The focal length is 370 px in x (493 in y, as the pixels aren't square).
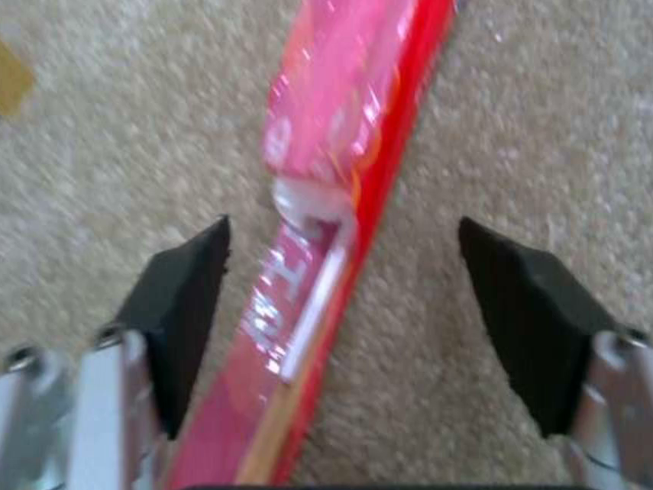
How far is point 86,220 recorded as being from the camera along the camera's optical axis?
165 millimetres

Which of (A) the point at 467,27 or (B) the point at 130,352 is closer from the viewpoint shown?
(B) the point at 130,352

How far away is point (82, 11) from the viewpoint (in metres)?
0.22

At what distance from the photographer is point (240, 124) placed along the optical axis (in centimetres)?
16.8

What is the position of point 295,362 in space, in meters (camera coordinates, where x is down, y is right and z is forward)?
(0.026, -0.010, 0.111)

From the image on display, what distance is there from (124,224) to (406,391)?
0.13 m

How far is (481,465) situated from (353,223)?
0.07 m

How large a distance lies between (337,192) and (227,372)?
0.06m

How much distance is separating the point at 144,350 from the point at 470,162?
121 mm

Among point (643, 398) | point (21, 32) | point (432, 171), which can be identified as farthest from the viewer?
point (21, 32)

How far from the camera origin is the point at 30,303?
156 mm

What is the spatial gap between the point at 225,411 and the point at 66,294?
0.09 metres

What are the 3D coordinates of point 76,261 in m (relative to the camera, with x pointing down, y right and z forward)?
(0.005, -0.110, 0.158)

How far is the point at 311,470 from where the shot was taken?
4.71 inches

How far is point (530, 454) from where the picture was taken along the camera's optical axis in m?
0.11

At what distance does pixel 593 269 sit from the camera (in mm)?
123

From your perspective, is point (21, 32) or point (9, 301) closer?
point (9, 301)

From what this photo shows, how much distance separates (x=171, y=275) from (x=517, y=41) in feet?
0.50

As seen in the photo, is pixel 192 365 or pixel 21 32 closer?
pixel 192 365

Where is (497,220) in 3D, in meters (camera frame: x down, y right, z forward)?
(-0.007, 0.061, 0.134)

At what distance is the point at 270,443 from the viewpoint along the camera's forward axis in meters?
0.11

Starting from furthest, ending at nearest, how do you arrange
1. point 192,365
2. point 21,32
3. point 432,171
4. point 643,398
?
point 21,32 > point 432,171 > point 192,365 > point 643,398

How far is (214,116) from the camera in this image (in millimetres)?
172
